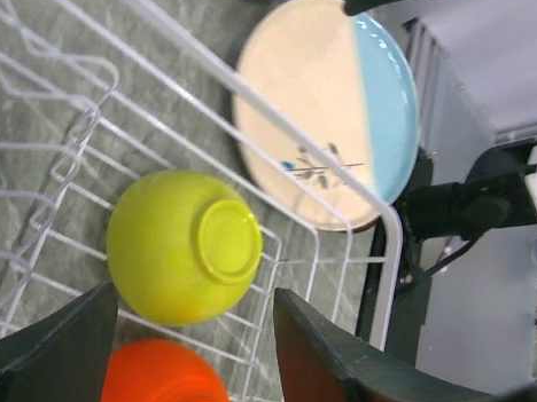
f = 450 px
If the lime-green bowl at pixel (184, 237) were picked up and set down at the rack at pixel (0, 134), it would have traveled across the image to the left.
the on-screen vertical direction for getting the lime-green bowl at pixel (184, 237) to the rack at pixel (0, 134) is up
